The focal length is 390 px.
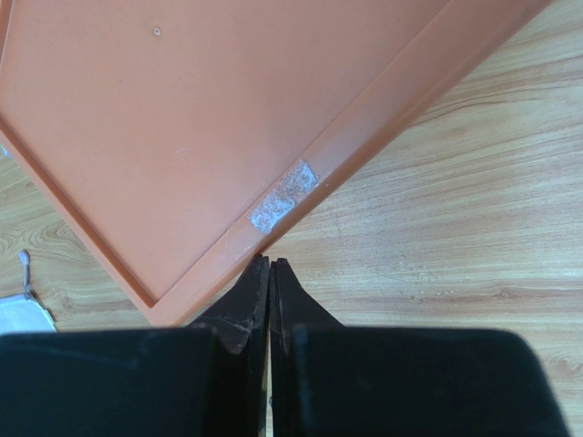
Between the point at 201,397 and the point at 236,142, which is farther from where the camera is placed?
the point at 236,142

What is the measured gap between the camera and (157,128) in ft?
0.485

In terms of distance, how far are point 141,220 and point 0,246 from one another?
556mm

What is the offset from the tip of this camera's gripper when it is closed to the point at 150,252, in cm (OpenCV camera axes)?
(-5.7, -0.1, 2.7)

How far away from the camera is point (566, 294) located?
0.243m

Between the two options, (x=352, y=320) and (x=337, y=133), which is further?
(x=352, y=320)

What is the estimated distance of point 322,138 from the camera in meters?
0.116

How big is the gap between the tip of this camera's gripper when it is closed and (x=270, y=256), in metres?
0.189

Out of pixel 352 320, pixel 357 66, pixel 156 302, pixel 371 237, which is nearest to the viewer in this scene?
pixel 357 66

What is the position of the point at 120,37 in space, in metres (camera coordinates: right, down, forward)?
(-0.063, -0.067, 0.140)

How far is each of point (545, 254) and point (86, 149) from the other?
25.9 cm

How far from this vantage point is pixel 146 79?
0.466 feet

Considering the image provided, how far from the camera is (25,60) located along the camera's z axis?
0.168 metres

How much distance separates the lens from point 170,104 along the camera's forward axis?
14.1cm

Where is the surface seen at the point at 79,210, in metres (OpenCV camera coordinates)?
(-0.107, -0.004, 0.192)

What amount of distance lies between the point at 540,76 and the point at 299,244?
0.192m

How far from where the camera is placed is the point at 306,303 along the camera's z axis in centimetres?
9.5

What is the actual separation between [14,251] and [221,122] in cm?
58.4

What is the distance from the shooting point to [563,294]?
0.243 metres

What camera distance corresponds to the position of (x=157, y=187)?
0.159m

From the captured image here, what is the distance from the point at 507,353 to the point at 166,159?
0.140m

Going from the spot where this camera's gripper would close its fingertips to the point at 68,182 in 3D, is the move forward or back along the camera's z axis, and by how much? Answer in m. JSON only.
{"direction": "forward", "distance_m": 0.038}

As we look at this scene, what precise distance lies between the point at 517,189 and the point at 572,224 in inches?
1.38

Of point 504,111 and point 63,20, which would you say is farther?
point 504,111

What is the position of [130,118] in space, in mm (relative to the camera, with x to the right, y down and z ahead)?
(-64, -40, 152)

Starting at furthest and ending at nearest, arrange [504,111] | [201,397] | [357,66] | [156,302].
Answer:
[504,111]
[156,302]
[357,66]
[201,397]

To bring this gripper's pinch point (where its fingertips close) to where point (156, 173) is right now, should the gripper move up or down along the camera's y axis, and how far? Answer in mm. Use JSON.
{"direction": "up", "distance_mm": 35}
